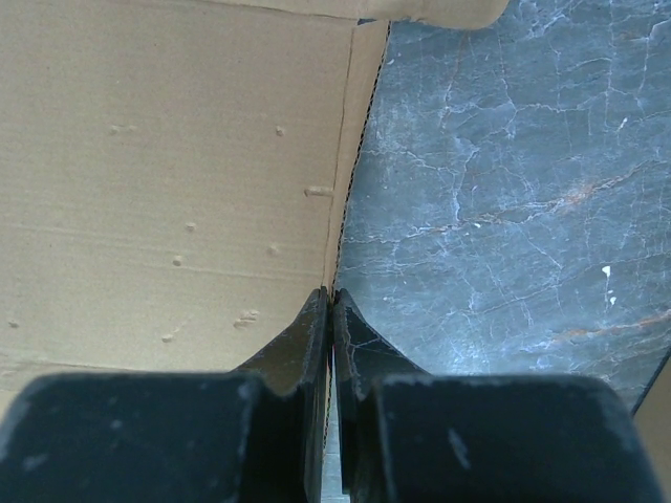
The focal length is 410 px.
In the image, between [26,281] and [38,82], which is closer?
[38,82]

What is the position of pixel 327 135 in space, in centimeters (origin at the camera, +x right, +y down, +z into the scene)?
(-0.3, -5.0, 17.5)

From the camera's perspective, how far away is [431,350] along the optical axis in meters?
0.27

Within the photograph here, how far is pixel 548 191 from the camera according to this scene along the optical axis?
0.21 meters

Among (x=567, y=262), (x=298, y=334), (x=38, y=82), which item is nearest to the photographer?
(x=298, y=334)

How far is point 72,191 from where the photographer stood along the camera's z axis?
0.18m

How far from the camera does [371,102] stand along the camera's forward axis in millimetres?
182

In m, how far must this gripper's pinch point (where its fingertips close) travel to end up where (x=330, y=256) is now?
0.05

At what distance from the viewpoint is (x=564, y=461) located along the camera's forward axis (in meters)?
0.03

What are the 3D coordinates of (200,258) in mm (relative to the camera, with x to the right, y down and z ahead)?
(-63, 3, 192)

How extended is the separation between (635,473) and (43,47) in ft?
0.69

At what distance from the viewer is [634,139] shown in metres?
0.19

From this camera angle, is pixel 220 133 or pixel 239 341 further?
pixel 239 341

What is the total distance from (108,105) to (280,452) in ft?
0.56

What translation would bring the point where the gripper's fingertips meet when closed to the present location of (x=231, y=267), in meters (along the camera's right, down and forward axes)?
(-0.048, -0.010, 0.045)

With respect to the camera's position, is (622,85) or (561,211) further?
(561,211)

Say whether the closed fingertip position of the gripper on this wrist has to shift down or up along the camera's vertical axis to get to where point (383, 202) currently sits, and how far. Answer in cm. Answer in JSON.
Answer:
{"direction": "up", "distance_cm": 4.2}

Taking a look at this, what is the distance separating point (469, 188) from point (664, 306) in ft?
0.51

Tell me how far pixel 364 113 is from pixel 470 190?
70 mm

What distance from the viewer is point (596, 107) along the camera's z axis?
7.30 inches

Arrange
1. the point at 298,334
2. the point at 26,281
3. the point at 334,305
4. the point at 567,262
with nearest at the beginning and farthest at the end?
the point at 298,334 < the point at 334,305 < the point at 26,281 < the point at 567,262

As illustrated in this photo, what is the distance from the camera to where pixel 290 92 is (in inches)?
6.61

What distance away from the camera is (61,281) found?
19.5 cm

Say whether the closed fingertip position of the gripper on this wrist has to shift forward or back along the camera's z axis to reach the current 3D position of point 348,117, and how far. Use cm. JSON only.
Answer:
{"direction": "forward", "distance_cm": 2.3}

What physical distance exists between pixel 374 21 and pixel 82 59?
0.383 ft

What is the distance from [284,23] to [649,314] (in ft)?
0.88

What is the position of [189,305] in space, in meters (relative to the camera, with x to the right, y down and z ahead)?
(-0.072, 0.026, 0.201)
